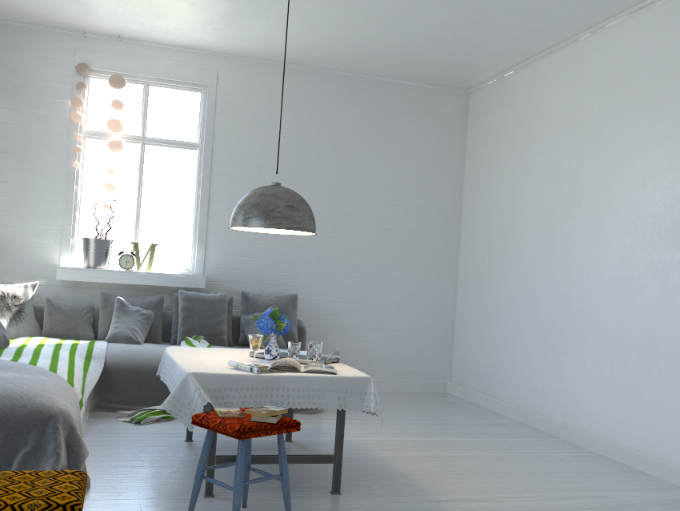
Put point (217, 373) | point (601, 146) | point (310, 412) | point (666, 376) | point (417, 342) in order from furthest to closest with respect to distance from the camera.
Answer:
point (417, 342) → point (310, 412) → point (601, 146) → point (666, 376) → point (217, 373)

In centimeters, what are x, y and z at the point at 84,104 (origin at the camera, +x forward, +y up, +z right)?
(744, 159, -269)

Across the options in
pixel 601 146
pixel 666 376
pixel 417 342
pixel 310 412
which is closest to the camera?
pixel 666 376

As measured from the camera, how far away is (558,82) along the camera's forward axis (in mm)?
6889

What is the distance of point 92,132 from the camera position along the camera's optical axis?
7.50 m

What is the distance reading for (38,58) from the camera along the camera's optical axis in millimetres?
7302

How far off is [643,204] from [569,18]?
1.80 metres

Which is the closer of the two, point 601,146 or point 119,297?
point 601,146

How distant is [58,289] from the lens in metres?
7.34

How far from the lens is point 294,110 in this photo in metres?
8.09

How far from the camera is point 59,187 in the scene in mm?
7349

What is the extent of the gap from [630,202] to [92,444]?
454 centimetres

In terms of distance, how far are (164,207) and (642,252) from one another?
481 centimetres

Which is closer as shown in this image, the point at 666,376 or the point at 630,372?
the point at 666,376

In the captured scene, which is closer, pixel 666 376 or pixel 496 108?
pixel 666 376

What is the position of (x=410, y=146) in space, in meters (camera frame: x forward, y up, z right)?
(8.50, 1.30, 0.84)

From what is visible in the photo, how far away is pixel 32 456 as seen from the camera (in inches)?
154

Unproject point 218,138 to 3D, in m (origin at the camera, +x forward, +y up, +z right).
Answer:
(7.83, 1.28, -1.35)

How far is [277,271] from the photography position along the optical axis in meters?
8.01

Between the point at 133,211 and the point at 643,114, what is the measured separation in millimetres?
5076

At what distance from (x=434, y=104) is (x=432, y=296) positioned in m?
2.31

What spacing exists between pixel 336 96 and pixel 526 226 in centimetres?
267

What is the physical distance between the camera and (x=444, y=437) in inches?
239
